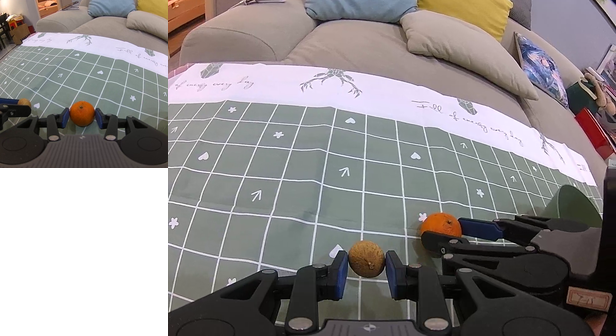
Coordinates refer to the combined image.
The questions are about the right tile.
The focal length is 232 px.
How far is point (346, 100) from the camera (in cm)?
35.6
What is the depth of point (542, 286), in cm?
9.3
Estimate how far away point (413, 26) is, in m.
0.533
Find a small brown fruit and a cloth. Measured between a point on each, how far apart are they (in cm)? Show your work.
Small brown fruit: pixel (367, 262), depth ≈ 14.7 cm
Cloth: pixel (275, 186), depth ≈ 24.0 cm
Difference across the image ≈ 11.7 cm
Depth difference = 24.0 − 14.7 = 9.3 cm
Distance = √(difference across the image² + depth difference²) = √(11.7² + 9.3²) = 14.9 cm
